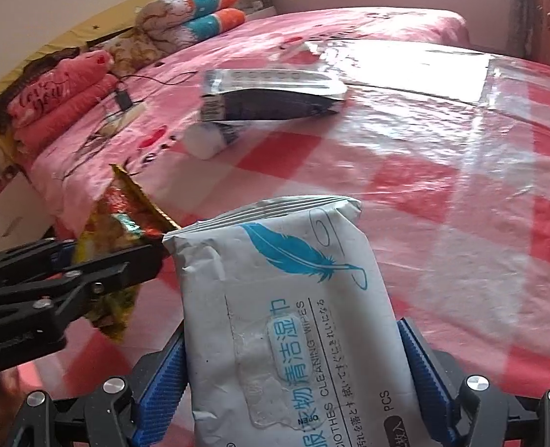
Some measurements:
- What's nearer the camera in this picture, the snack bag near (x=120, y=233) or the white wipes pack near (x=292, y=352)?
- Going with the white wipes pack.
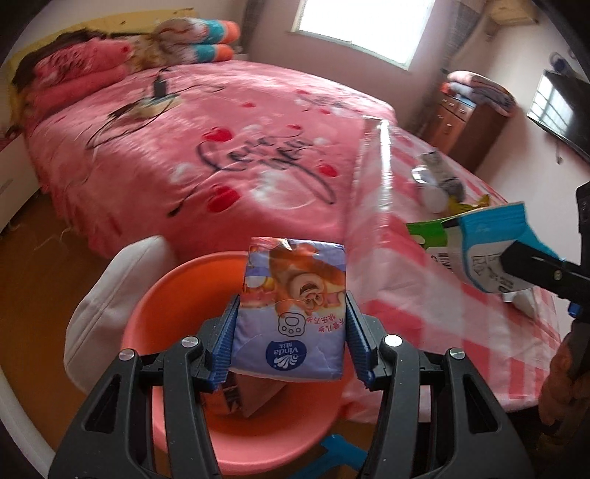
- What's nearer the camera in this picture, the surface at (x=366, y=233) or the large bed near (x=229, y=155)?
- Going with the surface at (x=366, y=233).
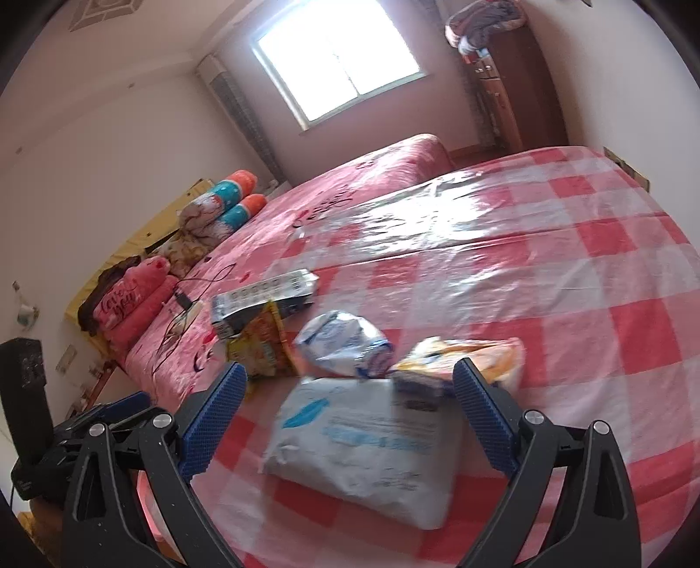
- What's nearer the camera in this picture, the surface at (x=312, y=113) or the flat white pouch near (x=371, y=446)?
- Going with the flat white pouch near (x=371, y=446).
